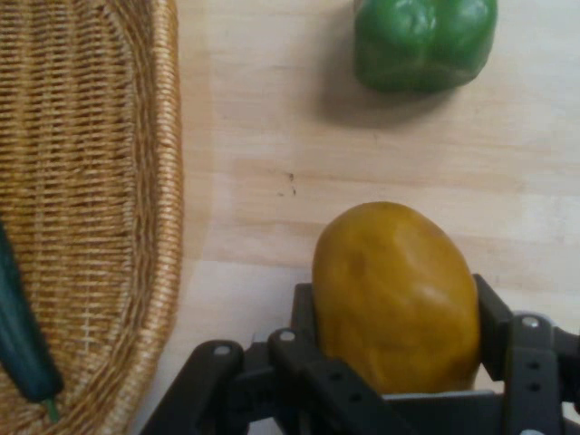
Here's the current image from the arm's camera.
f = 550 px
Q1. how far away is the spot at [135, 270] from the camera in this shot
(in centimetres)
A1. Its depth is about 27.6 centimetres.

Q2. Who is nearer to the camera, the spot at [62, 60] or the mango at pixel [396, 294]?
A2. The mango at pixel [396, 294], by the look of it.

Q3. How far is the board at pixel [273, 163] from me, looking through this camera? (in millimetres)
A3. Approximately 290 millimetres.

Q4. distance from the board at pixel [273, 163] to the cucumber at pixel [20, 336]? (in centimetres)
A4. Just about 14.8 centimetres.

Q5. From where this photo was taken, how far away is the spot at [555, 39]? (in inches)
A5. About 11.3 inches from the camera.

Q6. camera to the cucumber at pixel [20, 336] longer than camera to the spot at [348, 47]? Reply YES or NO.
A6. NO

